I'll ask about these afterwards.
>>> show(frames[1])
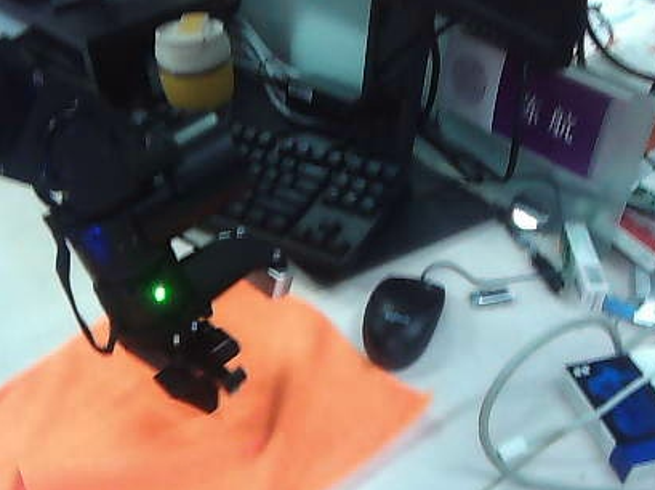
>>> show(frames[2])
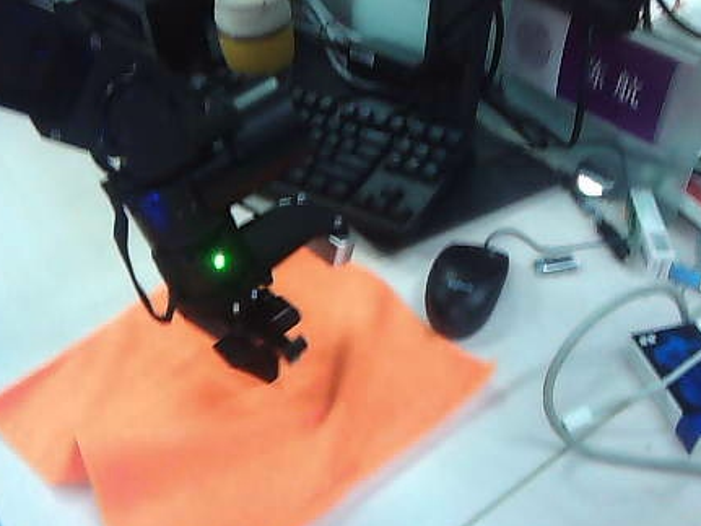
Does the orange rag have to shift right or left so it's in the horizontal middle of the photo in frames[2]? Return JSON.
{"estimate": "right"}

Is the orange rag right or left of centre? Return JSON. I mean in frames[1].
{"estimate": "left"}

